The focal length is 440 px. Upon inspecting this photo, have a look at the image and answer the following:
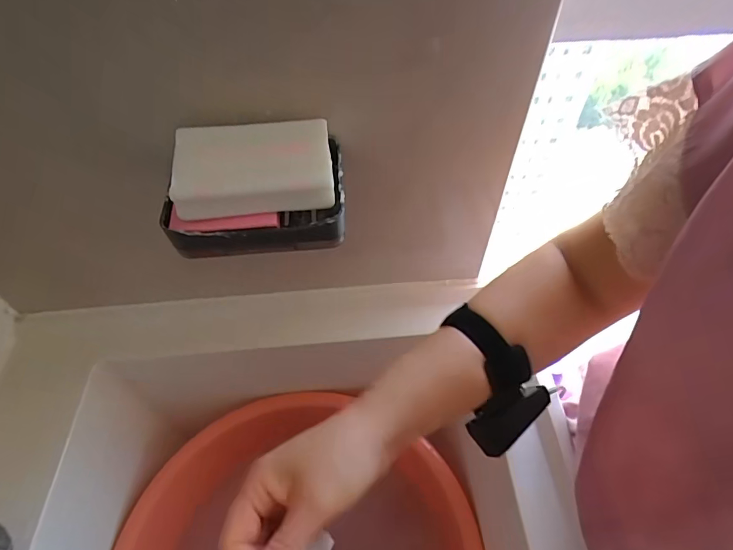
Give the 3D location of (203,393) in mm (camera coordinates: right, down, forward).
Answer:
(-204, 148, 554)

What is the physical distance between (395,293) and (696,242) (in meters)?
0.336

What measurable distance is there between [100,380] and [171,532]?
189 millimetres

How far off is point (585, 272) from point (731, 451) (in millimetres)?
146

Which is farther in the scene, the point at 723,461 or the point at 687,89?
the point at 687,89

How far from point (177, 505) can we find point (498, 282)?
420 millimetres

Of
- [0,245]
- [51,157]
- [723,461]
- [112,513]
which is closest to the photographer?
[723,461]

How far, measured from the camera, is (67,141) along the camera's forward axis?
1.323 ft

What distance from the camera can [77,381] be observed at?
524 mm

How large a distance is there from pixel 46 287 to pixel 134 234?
0.432 ft

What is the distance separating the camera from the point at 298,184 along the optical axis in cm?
30.1

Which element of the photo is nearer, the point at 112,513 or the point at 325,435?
the point at 325,435

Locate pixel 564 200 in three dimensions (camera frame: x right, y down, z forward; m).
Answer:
(0.221, -0.083, 0.493)

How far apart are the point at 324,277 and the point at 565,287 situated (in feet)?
0.860

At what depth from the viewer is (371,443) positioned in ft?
0.947

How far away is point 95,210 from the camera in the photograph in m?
0.451

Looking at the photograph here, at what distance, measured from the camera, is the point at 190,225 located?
0.313 metres

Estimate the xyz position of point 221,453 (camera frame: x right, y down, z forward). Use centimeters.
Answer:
(-17.0, 20.9, 51.8)

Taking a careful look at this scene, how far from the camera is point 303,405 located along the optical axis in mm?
544

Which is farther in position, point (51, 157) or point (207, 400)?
point (207, 400)

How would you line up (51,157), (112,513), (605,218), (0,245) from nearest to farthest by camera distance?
1. (605,218)
2. (51,157)
3. (0,245)
4. (112,513)

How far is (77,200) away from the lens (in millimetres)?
443

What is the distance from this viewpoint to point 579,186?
0.492 m
